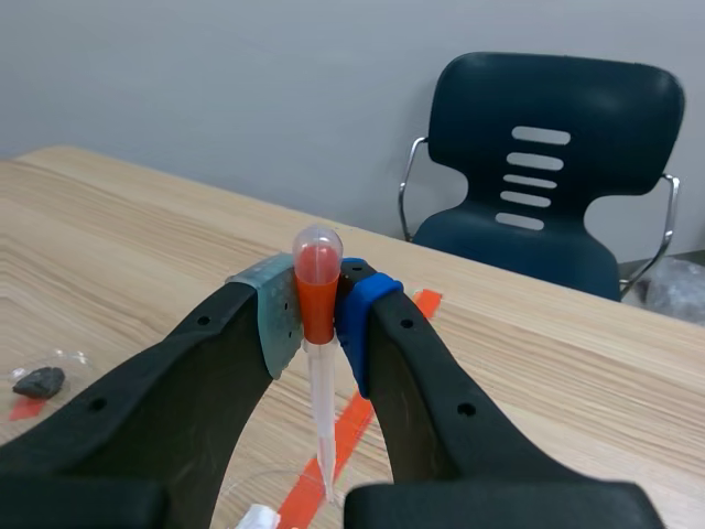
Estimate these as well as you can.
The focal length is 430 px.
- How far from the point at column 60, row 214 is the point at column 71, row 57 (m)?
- Just about 0.519 m.
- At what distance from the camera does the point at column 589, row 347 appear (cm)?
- About 34.4 cm from the camera.
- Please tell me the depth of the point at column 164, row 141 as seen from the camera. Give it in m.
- Its depth is about 0.969 m.
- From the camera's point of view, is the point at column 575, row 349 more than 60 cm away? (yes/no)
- no
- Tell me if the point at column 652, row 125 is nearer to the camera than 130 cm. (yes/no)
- yes
